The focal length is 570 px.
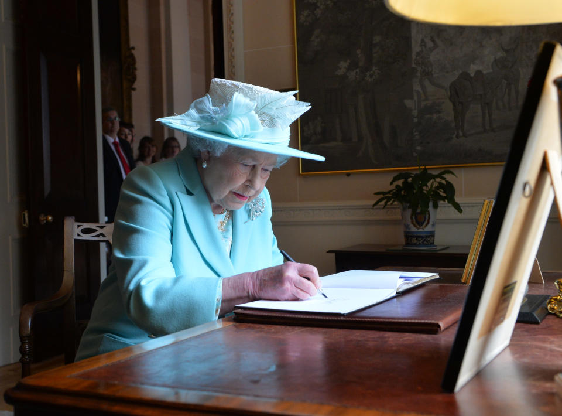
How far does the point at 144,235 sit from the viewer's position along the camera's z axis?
157 centimetres

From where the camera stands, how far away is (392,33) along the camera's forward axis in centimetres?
407

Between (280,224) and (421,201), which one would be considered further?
(280,224)

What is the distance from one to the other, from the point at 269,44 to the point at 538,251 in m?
2.51

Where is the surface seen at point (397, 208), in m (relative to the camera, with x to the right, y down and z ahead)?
(0.84, 0.00, 4.12)

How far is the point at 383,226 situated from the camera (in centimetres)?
420

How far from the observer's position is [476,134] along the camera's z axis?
3861 mm

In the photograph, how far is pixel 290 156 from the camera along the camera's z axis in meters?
1.78

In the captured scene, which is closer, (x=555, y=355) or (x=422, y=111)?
(x=555, y=355)

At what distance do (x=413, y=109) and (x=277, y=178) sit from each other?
3.88 ft

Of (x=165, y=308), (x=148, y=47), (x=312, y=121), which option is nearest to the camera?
(x=165, y=308)

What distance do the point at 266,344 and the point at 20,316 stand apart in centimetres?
147

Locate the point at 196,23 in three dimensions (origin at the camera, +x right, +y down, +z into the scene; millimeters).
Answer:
(-1266, -2783, 8656)

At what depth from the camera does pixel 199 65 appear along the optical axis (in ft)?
28.6

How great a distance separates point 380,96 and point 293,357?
11.3 feet

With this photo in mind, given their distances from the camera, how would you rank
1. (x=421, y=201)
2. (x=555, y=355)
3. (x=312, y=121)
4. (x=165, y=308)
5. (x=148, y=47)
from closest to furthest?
1. (x=555, y=355)
2. (x=165, y=308)
3. (x=421, y=201)
4. (x=312, y=121)
5. (x=148, y=47)

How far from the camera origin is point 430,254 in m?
3.52

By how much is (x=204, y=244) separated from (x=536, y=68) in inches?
49.7

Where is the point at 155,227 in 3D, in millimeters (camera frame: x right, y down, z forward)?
(-353, 55, 1615)

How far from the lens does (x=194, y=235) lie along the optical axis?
5.66ft

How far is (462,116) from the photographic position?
389cm

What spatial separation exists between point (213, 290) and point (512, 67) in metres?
3.10
